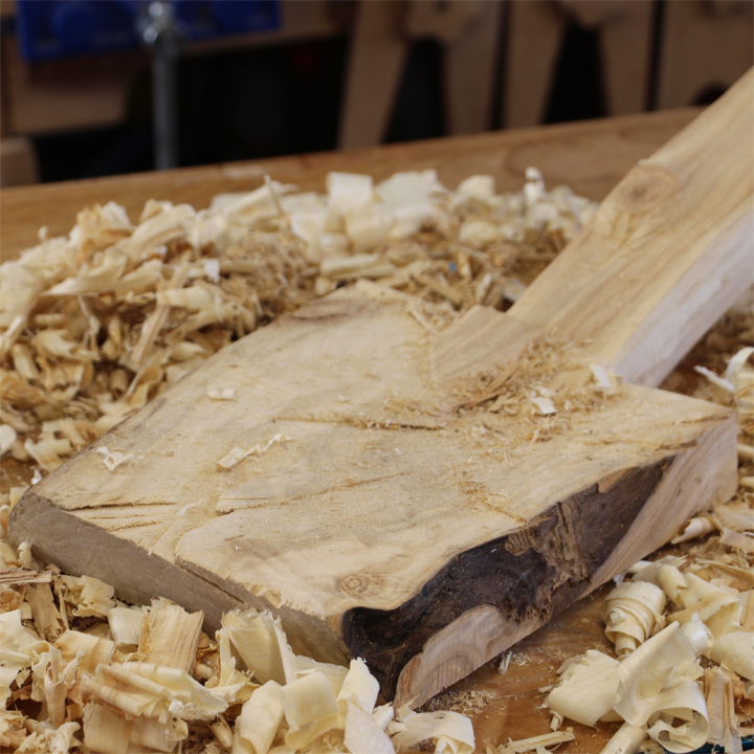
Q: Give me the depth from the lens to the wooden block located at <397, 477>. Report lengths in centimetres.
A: 44.0 cm
